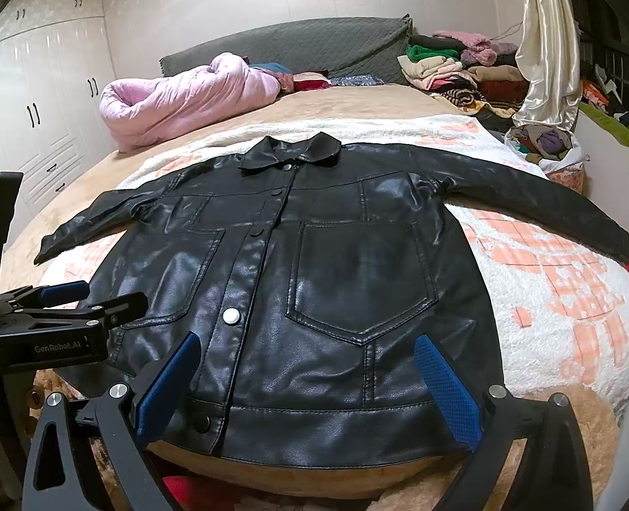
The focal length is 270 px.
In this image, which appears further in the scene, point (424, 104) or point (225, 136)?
point (424, 104)

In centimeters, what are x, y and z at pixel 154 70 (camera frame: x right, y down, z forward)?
(-158.8, -188.8, 181.6)

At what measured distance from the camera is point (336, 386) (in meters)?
0.166

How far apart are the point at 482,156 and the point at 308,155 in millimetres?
355

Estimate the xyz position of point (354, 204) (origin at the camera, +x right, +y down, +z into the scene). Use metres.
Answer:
(0.050, -0.065, 0.330)

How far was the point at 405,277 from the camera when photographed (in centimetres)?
23.2

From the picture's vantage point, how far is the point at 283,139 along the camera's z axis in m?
0.580

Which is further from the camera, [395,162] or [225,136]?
[225,136]

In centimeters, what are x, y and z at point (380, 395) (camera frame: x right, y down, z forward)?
(4.5, 9.4, 15.6)

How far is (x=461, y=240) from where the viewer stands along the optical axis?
9.88 inches

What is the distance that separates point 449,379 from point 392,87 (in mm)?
1853

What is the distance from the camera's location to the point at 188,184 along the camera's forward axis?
434mm

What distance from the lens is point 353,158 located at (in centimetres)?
43.0

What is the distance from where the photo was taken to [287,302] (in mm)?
222

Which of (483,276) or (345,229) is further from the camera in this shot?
(345,229)

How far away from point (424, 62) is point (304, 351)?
1883 millimetres

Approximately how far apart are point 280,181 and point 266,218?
103mm

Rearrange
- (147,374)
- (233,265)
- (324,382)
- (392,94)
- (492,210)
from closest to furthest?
(147,374), (324,382), (233,265), (492,210), (392,94)

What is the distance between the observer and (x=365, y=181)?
36.2 centimetres

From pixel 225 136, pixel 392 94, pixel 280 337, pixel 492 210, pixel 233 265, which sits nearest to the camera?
pixel 280 337

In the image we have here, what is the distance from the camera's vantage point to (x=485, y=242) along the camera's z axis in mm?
253

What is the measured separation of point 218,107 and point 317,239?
1.066 m

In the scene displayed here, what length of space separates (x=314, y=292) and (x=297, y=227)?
0.096 metres
